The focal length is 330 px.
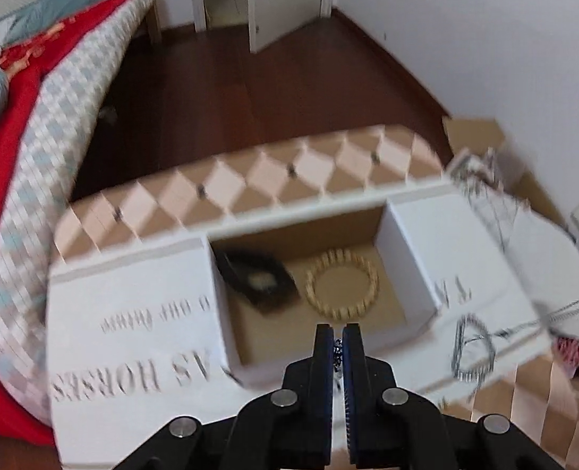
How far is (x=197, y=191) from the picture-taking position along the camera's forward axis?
412 millimetres

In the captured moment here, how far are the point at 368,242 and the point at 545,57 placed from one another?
832 millimetres

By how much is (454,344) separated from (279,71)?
1.49 metres

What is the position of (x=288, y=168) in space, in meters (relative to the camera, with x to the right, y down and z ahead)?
(-0.003, -0.089, 0.431)

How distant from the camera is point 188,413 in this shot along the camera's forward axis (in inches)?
10.36

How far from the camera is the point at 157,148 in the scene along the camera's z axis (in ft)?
3.77

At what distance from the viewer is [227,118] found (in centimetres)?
123.4

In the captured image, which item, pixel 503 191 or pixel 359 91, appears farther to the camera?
pixel 359 91

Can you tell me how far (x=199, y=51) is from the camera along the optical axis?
1.64m

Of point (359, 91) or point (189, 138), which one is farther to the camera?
point (359, 91)

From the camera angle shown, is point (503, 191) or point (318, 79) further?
point (318, 79)

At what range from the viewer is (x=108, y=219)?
393 mm

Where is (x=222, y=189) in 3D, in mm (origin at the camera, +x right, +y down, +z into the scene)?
(-87, -59, 413)

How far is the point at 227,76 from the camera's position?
143.4 centimetres

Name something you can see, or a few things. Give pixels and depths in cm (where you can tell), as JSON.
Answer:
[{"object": "thick silver chain", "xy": [474, 347]}, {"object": "open cardboard box", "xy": [407, 254], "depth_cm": 28.2}, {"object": "thin silver chain", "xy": [338, 353]}, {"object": "table", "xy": [248, 186], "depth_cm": 41.4}, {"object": "black bracelet", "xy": [256, 278]}, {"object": "wooden bead bracelet", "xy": [342, 283]}]

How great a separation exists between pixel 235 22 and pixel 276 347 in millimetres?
2290

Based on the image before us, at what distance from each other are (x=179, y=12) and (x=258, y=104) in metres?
1.20

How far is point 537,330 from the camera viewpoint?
0.946 feet
